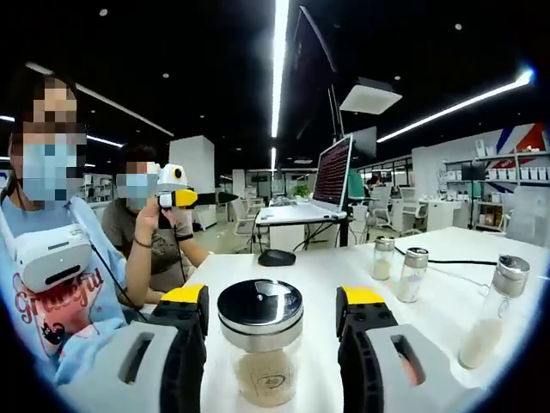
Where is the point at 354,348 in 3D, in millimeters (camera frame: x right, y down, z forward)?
(33, 57, 51)

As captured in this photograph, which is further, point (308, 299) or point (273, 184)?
point (273, 184)

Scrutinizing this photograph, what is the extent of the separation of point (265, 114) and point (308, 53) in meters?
3.479

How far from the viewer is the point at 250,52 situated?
1.639m

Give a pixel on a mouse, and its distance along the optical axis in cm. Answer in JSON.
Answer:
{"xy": [277, 257], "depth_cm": 45.6}

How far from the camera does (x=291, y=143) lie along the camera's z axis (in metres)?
5.045

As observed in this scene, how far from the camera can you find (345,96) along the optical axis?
2.459 metres

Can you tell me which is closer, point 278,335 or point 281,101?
point 278,335

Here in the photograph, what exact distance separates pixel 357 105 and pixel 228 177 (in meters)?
3.942

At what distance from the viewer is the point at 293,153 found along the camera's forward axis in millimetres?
5104

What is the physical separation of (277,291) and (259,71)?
9.269 ft

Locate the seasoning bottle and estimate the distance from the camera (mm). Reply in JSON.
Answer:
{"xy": [260, 348], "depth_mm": 75}

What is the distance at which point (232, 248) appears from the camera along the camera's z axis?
2.935 meters

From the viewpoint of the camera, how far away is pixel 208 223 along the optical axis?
4626 millimetres

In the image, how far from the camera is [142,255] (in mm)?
329

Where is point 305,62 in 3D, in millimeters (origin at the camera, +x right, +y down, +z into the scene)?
(114, -513, 491)

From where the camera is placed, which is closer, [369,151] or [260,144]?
[369,151]

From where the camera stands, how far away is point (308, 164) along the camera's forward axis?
513.9cm

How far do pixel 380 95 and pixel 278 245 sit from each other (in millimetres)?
2773
